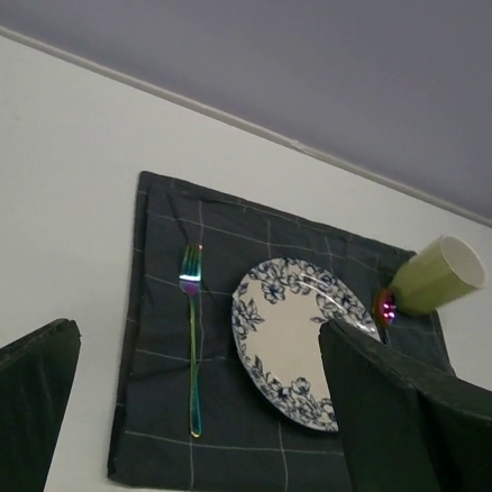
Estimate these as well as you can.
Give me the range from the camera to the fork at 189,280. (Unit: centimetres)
49.5 centimetres
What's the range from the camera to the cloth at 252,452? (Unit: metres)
0.427 metres
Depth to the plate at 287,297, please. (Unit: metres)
0.542 metres
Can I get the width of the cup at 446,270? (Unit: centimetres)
7.7 centimetres
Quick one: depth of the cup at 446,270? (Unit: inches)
21.8 inches
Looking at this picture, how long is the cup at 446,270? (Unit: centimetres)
11.8 centimetres
